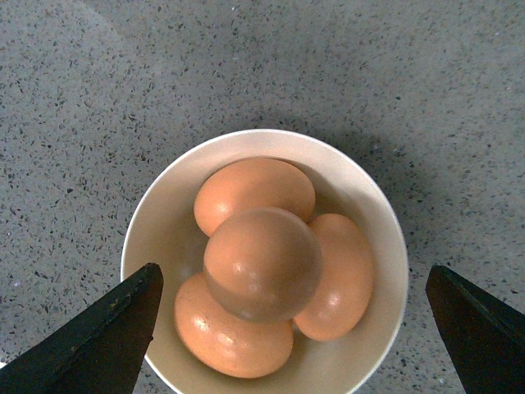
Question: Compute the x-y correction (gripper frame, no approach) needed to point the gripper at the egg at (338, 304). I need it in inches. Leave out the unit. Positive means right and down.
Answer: (0.9, 1.4)

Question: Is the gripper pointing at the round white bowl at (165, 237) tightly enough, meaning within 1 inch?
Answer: No

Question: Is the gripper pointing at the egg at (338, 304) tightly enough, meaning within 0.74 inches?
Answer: No

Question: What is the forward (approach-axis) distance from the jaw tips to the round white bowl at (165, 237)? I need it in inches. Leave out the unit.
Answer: 2.0

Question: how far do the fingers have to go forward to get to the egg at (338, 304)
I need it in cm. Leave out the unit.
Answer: 2.1

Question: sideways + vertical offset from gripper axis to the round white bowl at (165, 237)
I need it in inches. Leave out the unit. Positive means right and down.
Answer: (-2.1, 0.9)

